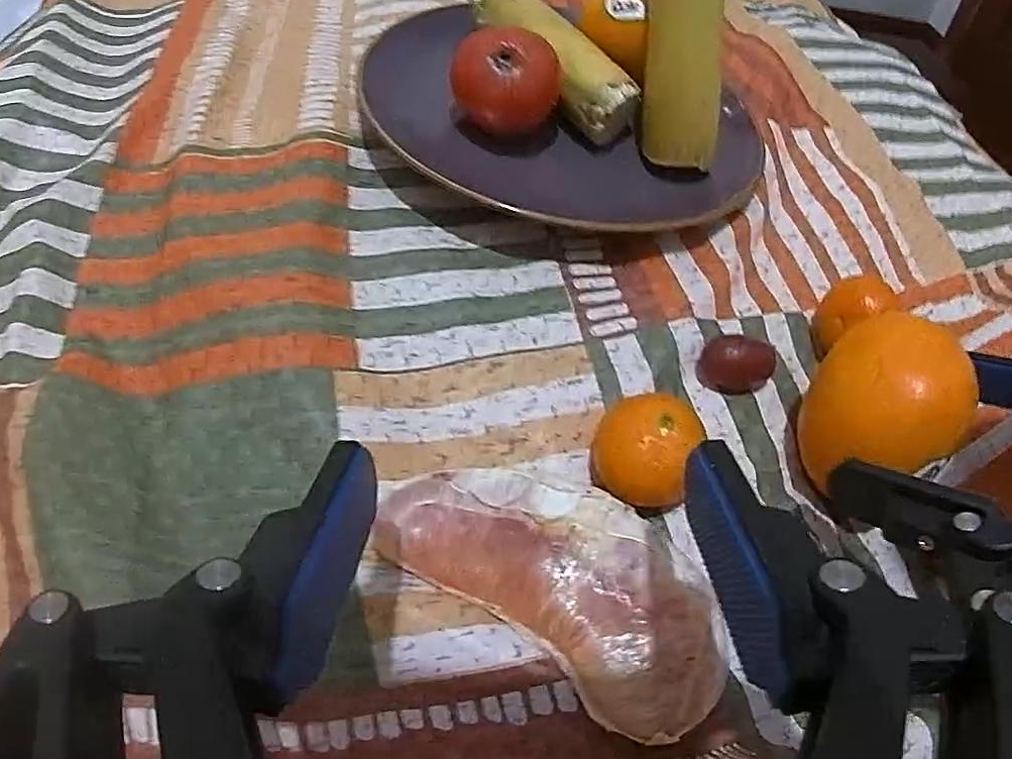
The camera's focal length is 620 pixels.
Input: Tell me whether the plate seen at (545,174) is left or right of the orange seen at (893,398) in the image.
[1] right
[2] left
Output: [2]
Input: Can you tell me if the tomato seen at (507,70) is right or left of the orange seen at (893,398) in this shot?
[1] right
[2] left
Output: [2]
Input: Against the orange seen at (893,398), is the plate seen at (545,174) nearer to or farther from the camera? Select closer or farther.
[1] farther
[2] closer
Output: [1]
